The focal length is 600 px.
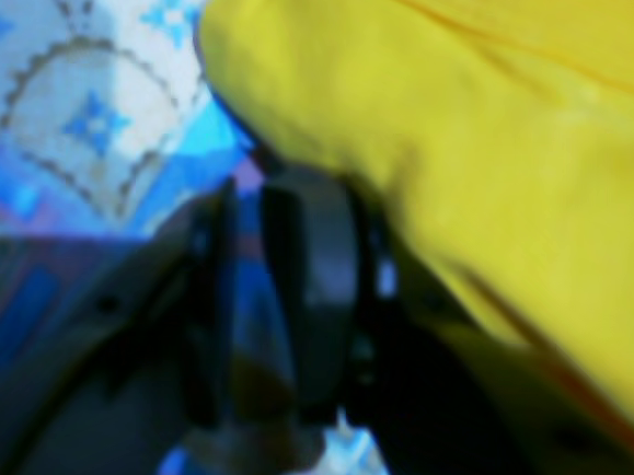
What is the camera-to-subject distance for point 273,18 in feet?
0.405

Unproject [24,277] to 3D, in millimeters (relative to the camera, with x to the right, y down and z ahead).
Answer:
(-60, 8, 119)

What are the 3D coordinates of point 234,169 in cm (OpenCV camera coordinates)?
(-1.8, -1.5, 13.1)

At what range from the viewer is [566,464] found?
0.199ft

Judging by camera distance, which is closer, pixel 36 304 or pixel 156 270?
pixel 156 270

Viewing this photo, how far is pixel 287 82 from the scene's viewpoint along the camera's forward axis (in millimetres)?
122

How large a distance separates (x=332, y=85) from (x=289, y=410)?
0.074 m

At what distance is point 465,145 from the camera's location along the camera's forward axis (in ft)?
0.444

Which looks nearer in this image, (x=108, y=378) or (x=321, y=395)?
(x=108, y=378)

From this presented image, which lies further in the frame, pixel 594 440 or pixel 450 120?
pixel 450 120

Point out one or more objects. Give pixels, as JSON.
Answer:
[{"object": "T-shirt", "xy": [615, 126]}]

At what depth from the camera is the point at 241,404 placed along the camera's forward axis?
0.134 metres

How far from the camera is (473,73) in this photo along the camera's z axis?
0.449 ft

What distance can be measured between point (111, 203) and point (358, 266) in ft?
0.198

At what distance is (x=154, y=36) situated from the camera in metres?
0.127

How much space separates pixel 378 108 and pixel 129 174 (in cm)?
5.5

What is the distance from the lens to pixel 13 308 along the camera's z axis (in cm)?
11.8
